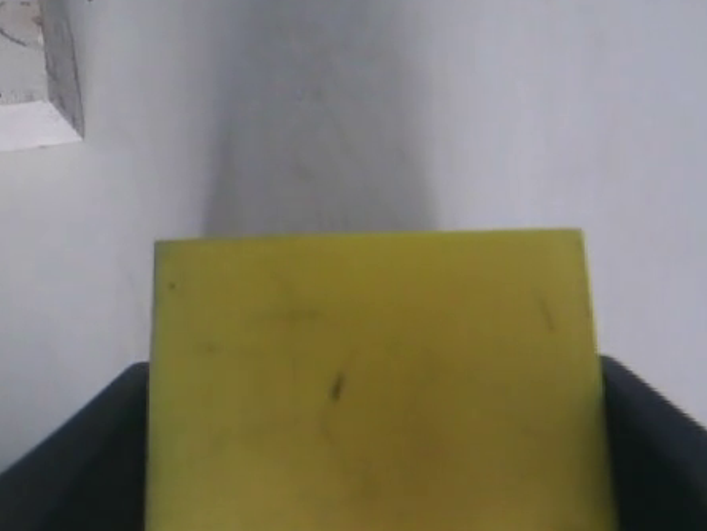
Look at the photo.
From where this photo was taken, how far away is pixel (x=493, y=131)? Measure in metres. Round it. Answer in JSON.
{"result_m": 0.27}
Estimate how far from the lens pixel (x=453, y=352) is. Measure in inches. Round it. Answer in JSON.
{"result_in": 4}
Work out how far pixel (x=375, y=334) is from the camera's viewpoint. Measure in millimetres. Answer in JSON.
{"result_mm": 102}
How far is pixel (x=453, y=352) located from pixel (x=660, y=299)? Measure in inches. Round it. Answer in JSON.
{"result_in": 7}
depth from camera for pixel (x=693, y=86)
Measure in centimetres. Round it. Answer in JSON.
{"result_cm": 28}
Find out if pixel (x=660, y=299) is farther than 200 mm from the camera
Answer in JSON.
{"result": true}
